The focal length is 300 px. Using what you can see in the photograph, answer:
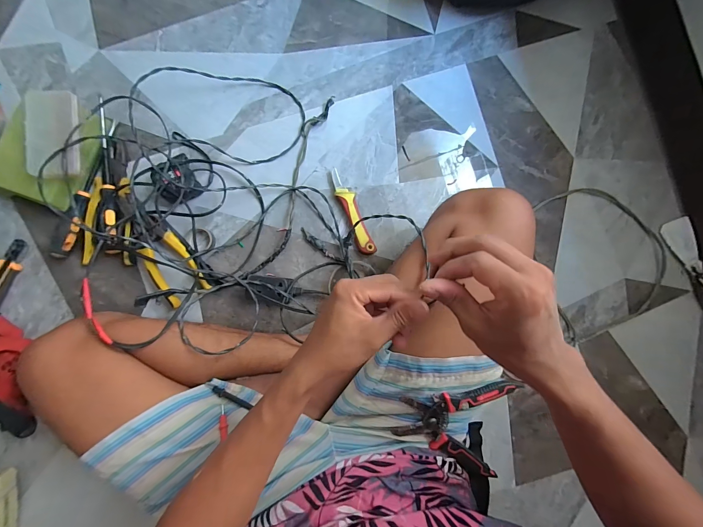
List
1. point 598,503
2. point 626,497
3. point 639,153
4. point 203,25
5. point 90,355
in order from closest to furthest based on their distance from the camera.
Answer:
point 626,497, point 598,503, point 90,355, point 203,25, point 639,153

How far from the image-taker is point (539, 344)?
0.715 feet

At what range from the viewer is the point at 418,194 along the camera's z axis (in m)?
0.57

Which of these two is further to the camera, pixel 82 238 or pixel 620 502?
pixel 82 238

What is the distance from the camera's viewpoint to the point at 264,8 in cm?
56.8

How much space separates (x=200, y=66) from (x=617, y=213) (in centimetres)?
84.9

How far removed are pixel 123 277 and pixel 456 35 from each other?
30.51 inches

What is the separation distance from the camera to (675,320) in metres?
0.62

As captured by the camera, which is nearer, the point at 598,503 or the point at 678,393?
the point at 598,503

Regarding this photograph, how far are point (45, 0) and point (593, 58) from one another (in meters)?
1.06

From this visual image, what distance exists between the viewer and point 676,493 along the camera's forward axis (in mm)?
249

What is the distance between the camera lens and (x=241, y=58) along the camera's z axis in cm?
55.2

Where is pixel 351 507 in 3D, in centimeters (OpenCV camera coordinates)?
(-0.1, 27.9, 34.2)

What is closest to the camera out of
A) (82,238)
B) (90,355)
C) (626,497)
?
(626,497)

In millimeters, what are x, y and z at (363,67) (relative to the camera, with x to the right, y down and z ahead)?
(24, -381, 581)

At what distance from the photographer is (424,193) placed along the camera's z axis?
576 millimetres

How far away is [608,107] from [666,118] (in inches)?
4.62

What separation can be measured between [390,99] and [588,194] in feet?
1.46

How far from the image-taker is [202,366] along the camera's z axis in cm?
41.5

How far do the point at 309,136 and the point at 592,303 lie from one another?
63.9 cm

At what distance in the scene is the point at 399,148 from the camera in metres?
0.57

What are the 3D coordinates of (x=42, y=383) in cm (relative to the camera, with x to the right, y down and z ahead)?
(-36.1, 14.1, 35.0)
